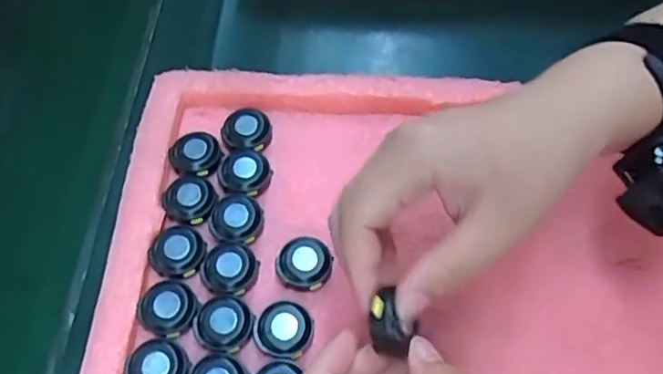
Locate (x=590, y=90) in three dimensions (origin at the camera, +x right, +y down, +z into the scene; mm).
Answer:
(114, -42, 266)

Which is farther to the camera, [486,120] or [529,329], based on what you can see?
[529,329]

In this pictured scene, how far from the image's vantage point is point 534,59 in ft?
1.512

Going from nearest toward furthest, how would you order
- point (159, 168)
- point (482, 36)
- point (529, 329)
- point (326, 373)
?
point (326, 373)
point (529, 329)
point (159, 168)
point (482, 36)

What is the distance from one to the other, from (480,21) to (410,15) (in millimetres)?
53

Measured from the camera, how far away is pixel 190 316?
31.8cm

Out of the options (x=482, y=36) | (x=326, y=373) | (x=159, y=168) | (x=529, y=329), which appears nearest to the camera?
(x=326, y=373)

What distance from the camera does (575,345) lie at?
31.6 cm

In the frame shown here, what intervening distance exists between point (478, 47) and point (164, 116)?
9.61 inches

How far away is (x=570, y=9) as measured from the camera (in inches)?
18.06

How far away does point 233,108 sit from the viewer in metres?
0.388

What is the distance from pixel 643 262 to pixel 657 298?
2.1cm

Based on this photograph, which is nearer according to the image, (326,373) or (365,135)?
(326,373)

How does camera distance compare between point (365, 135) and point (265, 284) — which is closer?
point (265, 284)

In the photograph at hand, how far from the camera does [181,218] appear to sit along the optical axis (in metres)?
0.343

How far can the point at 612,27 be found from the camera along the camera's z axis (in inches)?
17.98

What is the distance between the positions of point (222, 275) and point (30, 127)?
0.247m

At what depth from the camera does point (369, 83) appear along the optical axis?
37.9 centimetres

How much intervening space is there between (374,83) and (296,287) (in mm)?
140

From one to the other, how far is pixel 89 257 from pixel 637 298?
321 mm

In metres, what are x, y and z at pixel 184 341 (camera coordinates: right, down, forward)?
(-0.078, 0.082, 0.317)

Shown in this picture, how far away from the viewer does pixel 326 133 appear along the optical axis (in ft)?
1.264

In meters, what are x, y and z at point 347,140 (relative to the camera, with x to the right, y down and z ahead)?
(0.010, -0.030, 0.382)
